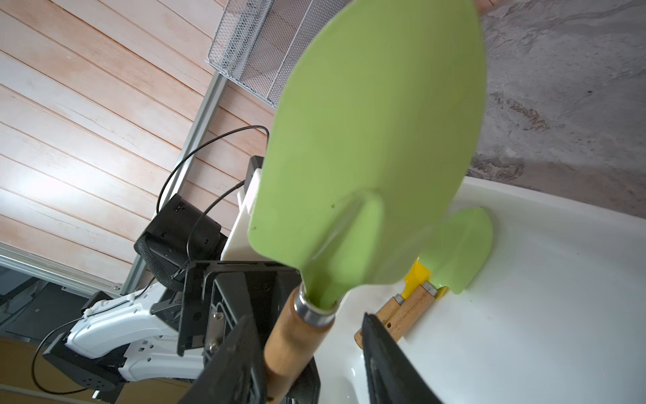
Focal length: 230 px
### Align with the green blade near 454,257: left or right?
right

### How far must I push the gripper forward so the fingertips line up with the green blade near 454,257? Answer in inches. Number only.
5.8

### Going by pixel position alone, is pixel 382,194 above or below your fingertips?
above

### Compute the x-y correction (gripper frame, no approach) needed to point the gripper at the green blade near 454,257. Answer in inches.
6.6 right, then 3.4 down

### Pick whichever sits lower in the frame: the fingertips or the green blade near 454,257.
the fingertips

